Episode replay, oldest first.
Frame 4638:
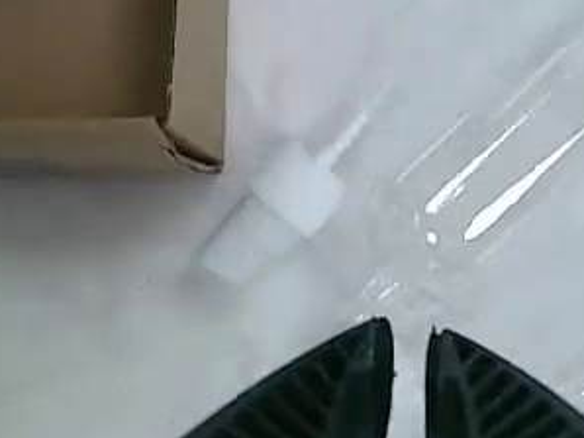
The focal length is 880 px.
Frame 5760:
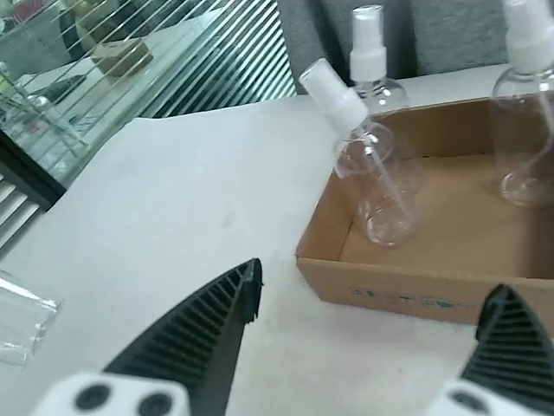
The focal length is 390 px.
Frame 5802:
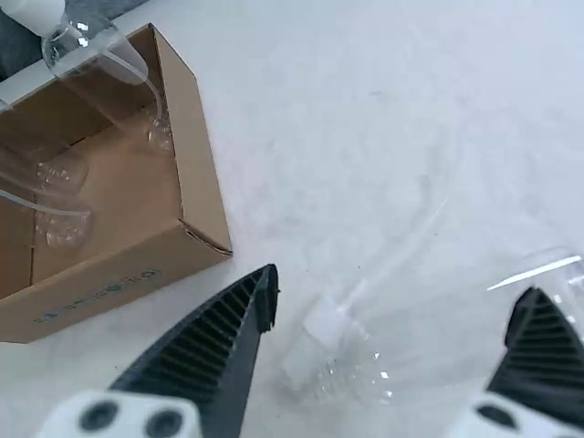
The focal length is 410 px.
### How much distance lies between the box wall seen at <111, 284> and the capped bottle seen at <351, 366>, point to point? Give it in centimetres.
13.5 cm

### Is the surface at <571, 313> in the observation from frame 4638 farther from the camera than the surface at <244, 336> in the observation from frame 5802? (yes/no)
Yes

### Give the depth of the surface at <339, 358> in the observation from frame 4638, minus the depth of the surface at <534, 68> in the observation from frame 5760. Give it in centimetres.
-7.8 cm

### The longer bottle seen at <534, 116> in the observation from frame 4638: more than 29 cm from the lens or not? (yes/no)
No

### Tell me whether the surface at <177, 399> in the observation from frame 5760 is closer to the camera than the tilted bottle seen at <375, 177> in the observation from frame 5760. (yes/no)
Yes

